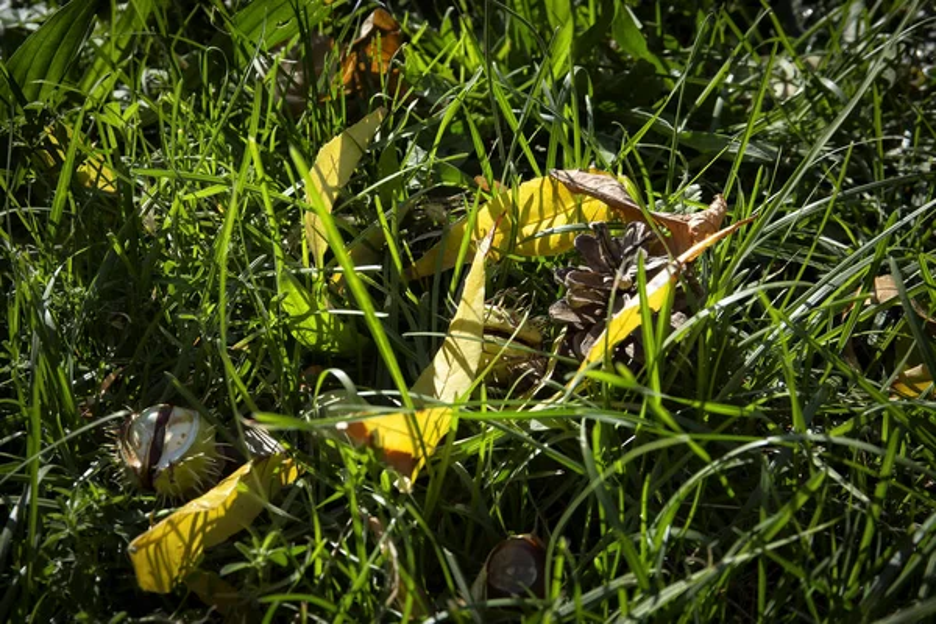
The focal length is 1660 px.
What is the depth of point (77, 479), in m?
0.74
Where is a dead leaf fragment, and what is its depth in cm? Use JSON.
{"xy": [434, 384], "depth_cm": 76.1}
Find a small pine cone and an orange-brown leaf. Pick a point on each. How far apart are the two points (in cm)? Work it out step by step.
Small pine cone: at (606, 287), depth: about 76.4 cm
Orange-brown leaf: at (632, 211), depth: about 79.7 cm
Offset across the image: about 4.0 cm
Depth offset = 79.7 - 76.4 = 3.3 cm
Straight-line distance = sqrt(offset across the image^2 + depth offset^2) = sqrt(4.0^2 + 3.3^2) = 5.2 cm
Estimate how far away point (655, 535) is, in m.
0.68
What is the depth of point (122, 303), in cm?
83.1
